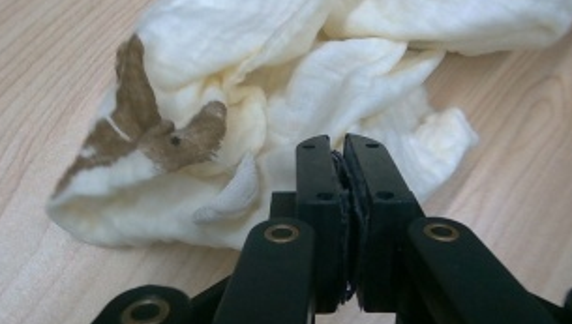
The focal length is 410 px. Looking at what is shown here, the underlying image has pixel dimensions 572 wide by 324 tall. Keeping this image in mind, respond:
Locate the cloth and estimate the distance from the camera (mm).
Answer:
(332,72), 136 mm

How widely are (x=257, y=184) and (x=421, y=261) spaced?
0.06m

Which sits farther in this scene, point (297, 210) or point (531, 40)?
point (531, 40)

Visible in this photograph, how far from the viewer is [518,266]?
147 mm

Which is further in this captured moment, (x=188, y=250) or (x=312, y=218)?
(x=188, y=250)

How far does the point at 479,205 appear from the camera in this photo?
0.15 meters

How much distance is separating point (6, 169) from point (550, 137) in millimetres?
213

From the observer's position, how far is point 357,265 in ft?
0.27

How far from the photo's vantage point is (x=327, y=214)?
7.9 cm

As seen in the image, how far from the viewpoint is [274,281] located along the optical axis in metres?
0.06

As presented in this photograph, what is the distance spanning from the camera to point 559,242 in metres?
0.15

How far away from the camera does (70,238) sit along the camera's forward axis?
140mm

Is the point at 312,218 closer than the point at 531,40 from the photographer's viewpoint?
Yes

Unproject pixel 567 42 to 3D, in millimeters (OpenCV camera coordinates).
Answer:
(134, -57, 187)

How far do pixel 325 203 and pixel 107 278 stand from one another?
9.4 centimetres

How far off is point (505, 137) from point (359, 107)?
0.08 metres

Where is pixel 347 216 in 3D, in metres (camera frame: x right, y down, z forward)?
(0.013, 0.012, 0.086)

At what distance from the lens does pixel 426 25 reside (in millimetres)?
150
